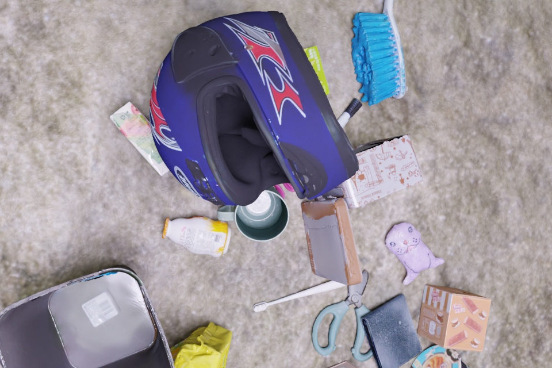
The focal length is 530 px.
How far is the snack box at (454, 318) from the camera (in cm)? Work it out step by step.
Edge pixels: (420, 313), (487, 324)
Physical size ~ 12.2 cm
Size in the image = sqrt((487 - 420)**2 + (324 - 313)**2) = 68 px
Depth = focal length * physical size / size in the image = 530 * 12.2 / 68 = 95.1 cm
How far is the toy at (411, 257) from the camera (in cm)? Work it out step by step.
Edge pixels: (395, 224), (423, 270)
Physical size ~ 9.7 cm
Size in the image = sqrt((423 - 395)**2 + (270 - 224)**2) = 54 px
Depth = focal length * physical size / size in the image = 530 * 9.7 / 54 = 95.2 cm
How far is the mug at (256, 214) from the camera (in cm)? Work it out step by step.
Edge pixels: (217, 219), (280, 195)
Physical size ~ 11.0 cm
Size in the image = sqrt((280 - 217)**2 + (219 - 195)**2) = 67 px
Depth = focal length * physical size / size in the image = 530 * 11.0 / 67 = 87.0 cm
